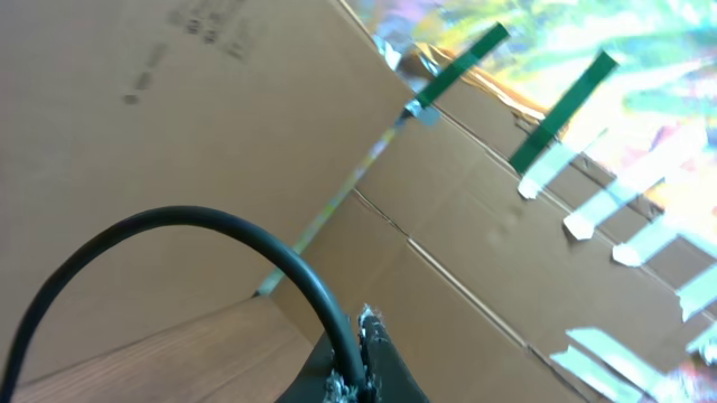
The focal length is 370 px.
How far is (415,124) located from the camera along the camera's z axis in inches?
37.79

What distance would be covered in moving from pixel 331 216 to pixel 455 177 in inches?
14.36

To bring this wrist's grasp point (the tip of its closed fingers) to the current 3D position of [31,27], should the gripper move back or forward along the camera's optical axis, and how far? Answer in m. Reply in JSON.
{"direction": "forward", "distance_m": 0.190}

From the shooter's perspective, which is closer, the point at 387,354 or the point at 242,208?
the point at 387,354

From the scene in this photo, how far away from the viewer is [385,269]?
3.281 ft

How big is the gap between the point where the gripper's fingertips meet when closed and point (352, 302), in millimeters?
974

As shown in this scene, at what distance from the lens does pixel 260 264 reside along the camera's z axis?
97.6 centimetres

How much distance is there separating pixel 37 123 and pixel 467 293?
88.1 cm

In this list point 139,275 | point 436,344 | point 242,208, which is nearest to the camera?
point 139,275

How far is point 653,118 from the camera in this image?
766 mm

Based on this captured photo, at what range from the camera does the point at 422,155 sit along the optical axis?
0.96 meters

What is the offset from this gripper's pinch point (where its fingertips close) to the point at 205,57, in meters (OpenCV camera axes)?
(-0.174, -0.197, 0.314)

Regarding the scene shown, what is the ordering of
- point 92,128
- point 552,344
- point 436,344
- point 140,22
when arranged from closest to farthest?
point 140,22, point 92,128, point 552,344, point 436,344

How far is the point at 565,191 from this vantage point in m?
0.84

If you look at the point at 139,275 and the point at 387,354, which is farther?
the point at 139,275

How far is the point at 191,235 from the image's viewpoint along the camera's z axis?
643mm

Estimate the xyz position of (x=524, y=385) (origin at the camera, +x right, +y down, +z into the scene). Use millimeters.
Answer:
(405, 451, 887)

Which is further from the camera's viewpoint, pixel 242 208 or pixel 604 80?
pixel 604 80

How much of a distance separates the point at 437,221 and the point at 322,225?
333mm

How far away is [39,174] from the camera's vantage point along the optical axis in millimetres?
367

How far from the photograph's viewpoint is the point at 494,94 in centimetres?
88.5

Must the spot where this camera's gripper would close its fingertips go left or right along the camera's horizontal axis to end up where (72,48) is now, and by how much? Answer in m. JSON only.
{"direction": "left", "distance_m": 0.249}

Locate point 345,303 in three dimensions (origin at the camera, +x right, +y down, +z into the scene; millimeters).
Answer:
(-42, 292, 1045)

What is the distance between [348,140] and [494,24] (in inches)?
17.87

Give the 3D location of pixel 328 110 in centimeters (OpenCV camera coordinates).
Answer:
(-5.8, -16.9, 67.0)

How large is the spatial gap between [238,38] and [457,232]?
69.7 cm

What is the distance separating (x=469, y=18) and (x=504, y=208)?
0.47 metres
